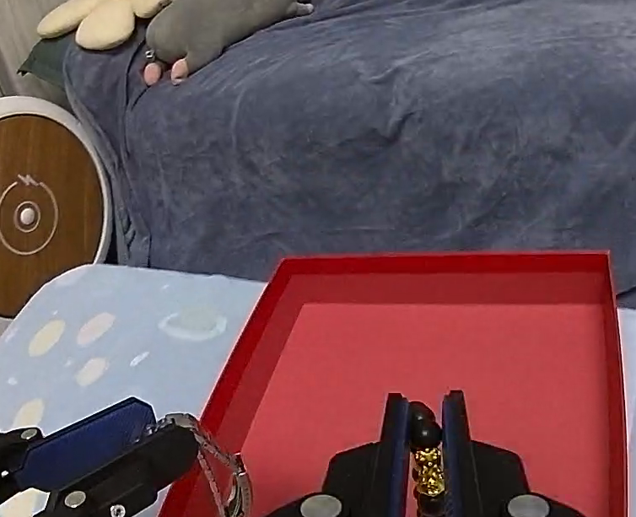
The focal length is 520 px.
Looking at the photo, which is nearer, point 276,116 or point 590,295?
point 590,295

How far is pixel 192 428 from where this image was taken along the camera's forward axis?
0.167m

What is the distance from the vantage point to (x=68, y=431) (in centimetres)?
16.1

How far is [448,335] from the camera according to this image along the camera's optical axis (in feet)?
1.155

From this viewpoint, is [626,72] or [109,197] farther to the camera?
[109,197]

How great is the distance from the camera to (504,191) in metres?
0.754

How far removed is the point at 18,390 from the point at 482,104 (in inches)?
28.00

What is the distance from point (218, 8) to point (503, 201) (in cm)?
77.5

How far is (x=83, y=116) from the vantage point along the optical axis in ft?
3.810

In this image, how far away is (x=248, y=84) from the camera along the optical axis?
956mm

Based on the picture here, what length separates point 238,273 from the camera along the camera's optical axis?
1.164 m

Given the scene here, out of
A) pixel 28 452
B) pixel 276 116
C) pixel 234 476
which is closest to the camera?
pixel 28 452

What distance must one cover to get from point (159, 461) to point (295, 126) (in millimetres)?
809

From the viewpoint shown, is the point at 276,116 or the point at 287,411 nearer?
the point at 287,411

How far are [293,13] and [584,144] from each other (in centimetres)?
83.2

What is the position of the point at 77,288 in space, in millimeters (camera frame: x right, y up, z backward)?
(-294, -34, -581)

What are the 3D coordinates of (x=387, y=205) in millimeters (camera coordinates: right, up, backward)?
(119, 92, -892)

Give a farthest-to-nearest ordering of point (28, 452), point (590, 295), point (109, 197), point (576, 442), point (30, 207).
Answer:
point (109, 197) → point (30, 207) → point (590, 295) → point (576, 442) → point (28, 452)

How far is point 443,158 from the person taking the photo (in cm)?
78.9

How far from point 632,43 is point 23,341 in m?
0.909

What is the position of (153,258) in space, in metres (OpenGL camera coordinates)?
(-0.423, 0.002, -1.287)

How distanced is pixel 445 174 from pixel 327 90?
0.251 meters

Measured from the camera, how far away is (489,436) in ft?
0.931
